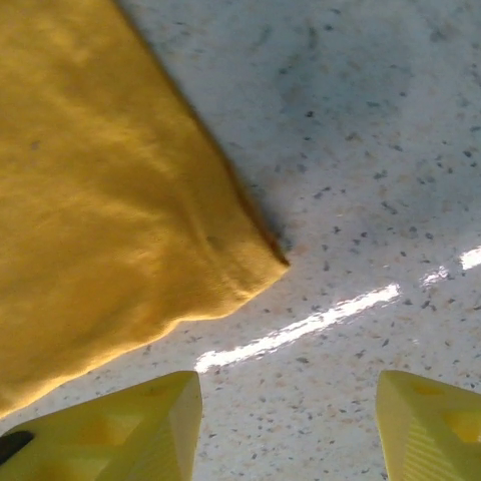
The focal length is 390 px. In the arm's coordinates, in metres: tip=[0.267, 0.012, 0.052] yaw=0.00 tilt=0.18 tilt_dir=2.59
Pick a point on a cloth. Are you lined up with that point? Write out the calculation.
Cloth: at (110, 227)
Spot straight below the gripper: (306, 298)
Gap right in the picture ≈ -0.066 m
Gap up in the picture ≈ 0.025 m
Picture right, in the arm's axes = (cos(yaw), sin(yaw)) = (cos(0.00), sin(0.00)) = (1.000, 0.000)
Picture up, in the arm's axes = (-sin(yaw), cos(yaw)) = (0.000, 1.000)
Move = gap right × picture right + gap up × picture up = -0.066 × (1.000, 0.000) + 0.025 × (0.000, 1.000) = (-0.066, 0.025) m
Target = tip + move = (0.267, 0.012) + (-0.066, 0.025) = (0.201, 0.037) m
Distance to move = √((-0.066)² + 0.025²) = 0.071 m
Lined up (within 0.02 m)? 0.071 ≥ 0.02, so no
